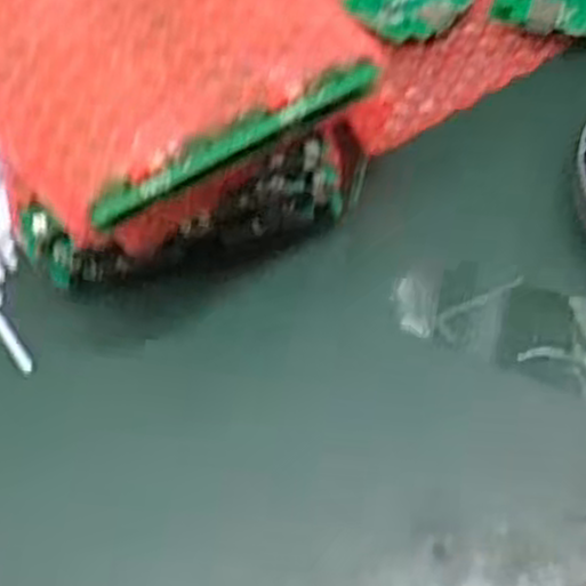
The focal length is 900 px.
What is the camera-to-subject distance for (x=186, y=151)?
0.335 m

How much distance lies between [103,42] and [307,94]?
8.0 centimetres

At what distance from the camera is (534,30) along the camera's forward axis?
463 mm

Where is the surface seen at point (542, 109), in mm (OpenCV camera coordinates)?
(125, -92, 452)

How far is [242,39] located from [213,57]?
1.4cm

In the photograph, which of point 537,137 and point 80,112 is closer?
point 80,112

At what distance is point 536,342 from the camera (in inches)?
14.79

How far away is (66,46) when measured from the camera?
1.167ft

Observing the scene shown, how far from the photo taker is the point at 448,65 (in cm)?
46.4

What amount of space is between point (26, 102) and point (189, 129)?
59 millimetres

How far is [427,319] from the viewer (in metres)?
0.386

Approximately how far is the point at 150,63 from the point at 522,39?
208 mm

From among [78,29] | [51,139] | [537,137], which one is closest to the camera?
[51,139]

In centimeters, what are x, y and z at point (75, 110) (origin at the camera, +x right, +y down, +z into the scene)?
(-7.6, -6.4, 33.2)

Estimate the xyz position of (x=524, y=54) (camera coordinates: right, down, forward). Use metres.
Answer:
(0.118, -0.121, 0.461)

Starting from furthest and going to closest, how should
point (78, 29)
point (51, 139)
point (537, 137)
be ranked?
point (537, 137) > point (78, 29) > point (51, 139)

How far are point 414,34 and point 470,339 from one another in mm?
175

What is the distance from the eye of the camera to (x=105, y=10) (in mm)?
365

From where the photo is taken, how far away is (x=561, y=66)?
0.459 m

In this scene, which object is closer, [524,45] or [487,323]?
[487,323]

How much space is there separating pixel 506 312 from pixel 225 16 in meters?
0.166

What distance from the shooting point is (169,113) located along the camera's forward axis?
337mm

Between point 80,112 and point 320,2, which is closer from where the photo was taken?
point 80,112
